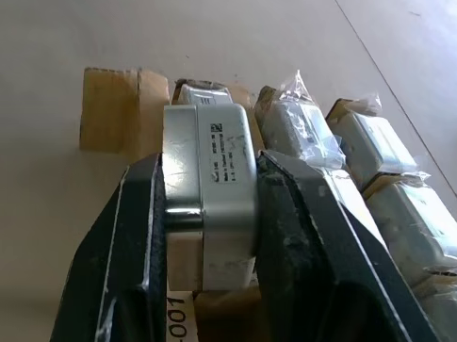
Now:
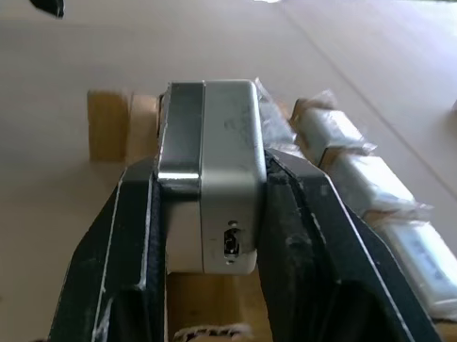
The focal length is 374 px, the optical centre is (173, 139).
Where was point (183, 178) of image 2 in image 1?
moved
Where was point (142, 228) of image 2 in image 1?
on the gripper
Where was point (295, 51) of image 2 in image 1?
[326, 22]
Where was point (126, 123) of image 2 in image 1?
[132, 112]
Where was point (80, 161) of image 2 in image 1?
[66, 145]
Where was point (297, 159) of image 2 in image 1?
on the gripper
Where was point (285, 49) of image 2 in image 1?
[314, 18]
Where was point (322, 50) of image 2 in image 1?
[355, 25]
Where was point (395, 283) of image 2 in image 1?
on the gripper
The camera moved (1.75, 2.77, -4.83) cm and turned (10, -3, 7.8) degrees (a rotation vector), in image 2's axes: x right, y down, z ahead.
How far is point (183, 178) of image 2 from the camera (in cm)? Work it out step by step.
Match in image 1: it moved, so can't triangulate
Estimated depth ≈ 7.8 cm
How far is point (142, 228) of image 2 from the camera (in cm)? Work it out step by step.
Match in image 1: it moves with the camera, so can't triangulate
Estimated depth ≈ 6.4 cm
